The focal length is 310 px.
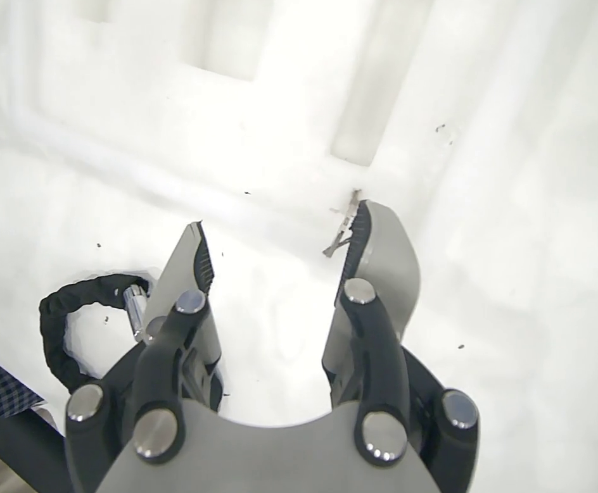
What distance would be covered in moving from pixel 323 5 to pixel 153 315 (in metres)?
0.156

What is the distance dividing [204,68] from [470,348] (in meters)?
0.241

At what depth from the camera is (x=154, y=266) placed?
260 millimetres

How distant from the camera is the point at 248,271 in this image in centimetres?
23.5

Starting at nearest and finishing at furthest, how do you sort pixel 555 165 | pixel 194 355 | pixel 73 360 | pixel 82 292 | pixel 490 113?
pixel 194 355 < pixel 490 113 < pixel 555 165 < pixel 82 292 < pixel 73 360

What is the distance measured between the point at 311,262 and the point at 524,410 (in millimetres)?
175

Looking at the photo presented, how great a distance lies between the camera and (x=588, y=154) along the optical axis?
0.149 m

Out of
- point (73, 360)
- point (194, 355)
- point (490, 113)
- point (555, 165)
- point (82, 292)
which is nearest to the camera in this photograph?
point (194, 355)

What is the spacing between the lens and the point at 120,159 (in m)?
0.184

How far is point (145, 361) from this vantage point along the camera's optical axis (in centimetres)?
7.3

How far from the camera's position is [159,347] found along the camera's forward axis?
0.249ft

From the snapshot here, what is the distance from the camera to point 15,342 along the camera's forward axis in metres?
0.377

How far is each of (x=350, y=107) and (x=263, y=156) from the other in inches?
2.09

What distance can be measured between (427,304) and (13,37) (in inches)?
13.32

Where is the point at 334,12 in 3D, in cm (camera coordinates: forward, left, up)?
(13.5, -1.7, 11.3)

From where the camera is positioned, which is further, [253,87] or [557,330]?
[557,330]

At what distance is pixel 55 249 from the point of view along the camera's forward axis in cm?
29.1

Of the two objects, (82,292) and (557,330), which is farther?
(82,292)

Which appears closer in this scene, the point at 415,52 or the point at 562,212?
the point at 415,52

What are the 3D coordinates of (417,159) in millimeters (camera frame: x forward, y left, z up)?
(143, -56, 42)

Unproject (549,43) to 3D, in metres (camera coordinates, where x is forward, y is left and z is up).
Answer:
(0.137, -0.124, 0.099)

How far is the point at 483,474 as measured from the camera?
23.1 cm

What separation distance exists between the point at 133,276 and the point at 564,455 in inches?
13.95
